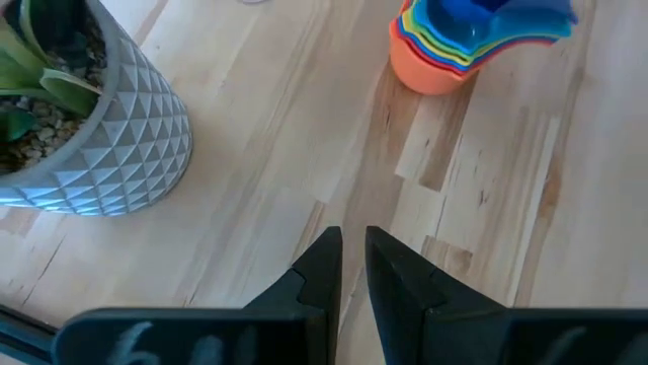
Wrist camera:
Based on the hand-eye camera, up or down to aim at the green plant at column 32, row 79? up
How far left/right must the TCP travel to sit in line with the plant pot at column 115, row 168? Measure in mm. A rough figure will do. Digits only. Use signs: + is left. 137
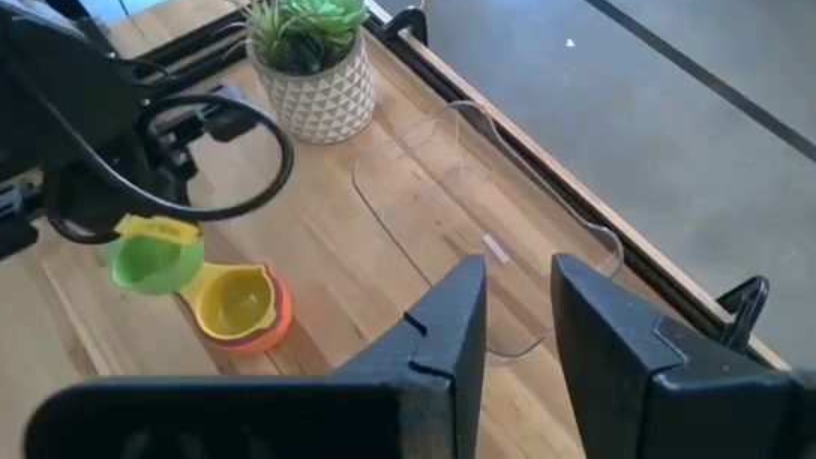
How far left/right must the TCP travel to sit in line with the green cup at column 153, row 254? Measure in mm. A rough figure will do. Digits only. Positive means left. 247
